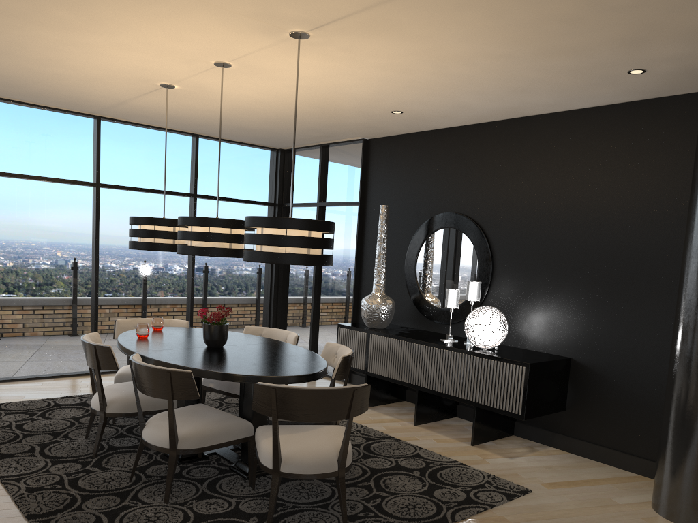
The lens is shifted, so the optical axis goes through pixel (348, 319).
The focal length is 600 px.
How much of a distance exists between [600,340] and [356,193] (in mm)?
3192

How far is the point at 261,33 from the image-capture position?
138 inches

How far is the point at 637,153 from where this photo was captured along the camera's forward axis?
441cm

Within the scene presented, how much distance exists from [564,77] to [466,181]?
66.3 inches

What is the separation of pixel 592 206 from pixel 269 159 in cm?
430

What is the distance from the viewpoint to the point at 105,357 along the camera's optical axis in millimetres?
3957

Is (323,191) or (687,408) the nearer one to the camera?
(687,408)

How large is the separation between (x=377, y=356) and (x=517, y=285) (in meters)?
1.43

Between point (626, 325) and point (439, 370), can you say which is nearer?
point (626, 325)

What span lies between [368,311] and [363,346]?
34 cm

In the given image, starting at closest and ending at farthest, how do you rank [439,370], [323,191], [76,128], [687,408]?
[687,408], [439,370], [76,128], [323,191]

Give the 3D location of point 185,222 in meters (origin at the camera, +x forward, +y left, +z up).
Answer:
(4.06, 1.10, 0.65)

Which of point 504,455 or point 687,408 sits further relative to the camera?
point 504,455

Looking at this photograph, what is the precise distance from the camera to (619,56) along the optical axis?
11.5 ft

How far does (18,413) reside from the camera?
16.2ft

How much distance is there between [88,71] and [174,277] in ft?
9.32

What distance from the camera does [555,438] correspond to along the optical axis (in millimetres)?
4954

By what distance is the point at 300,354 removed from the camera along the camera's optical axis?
422cm

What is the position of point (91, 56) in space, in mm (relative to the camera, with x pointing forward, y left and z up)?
(4148, 1774, 1814)

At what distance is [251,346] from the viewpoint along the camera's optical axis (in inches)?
175

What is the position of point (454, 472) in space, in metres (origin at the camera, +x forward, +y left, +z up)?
(4.22, -0.74, -1.08)

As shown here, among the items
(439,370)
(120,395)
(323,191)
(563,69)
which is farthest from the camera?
(323,191)

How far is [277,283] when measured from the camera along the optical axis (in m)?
7.82
